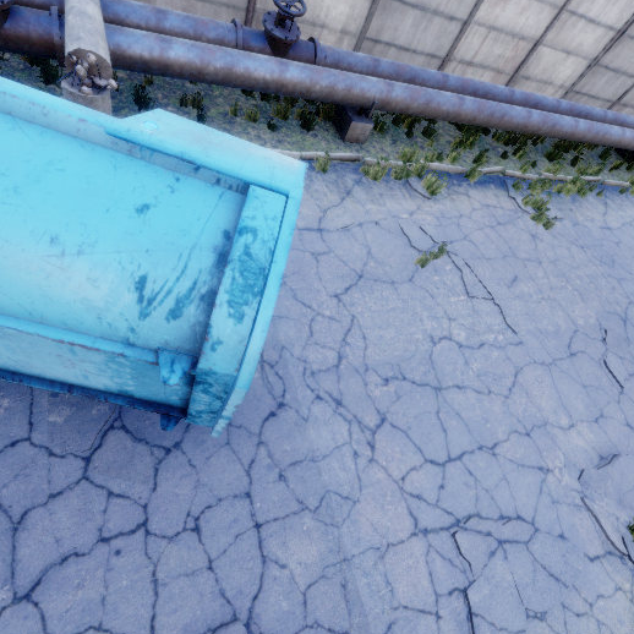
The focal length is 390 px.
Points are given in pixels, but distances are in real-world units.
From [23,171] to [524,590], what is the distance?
20.7 ft

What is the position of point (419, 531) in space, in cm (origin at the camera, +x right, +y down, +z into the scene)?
(119, 251, 466)

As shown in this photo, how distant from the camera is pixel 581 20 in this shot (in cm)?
1136

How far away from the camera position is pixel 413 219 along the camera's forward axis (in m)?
7.93

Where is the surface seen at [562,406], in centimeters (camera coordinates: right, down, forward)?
(405, 148, 656)

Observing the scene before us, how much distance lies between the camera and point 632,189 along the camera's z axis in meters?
12.7

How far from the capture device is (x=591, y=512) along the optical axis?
219 inches

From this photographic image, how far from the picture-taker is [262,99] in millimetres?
8332

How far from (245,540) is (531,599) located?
344cm

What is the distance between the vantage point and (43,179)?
2326 mm

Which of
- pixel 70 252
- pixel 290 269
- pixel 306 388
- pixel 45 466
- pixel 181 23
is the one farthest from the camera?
pixel 181 23

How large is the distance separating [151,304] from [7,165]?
114cm

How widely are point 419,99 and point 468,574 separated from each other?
849 cm

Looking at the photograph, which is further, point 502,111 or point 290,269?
point 502,111

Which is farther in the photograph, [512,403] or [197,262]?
[512,403]

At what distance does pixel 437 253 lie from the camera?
738 centimetres

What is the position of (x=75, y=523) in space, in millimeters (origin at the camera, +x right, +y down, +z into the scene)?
(-2209, 1879, 3602)

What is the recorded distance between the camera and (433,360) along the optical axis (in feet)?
20.1

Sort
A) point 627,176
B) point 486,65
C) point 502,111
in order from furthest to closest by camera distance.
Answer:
point 627,176 > point 486,65 > point 502,111

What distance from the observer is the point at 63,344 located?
2744mm

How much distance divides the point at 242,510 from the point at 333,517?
1.02m

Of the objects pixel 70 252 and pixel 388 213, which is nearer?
pixel 70 252

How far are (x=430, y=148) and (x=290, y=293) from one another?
6.42m
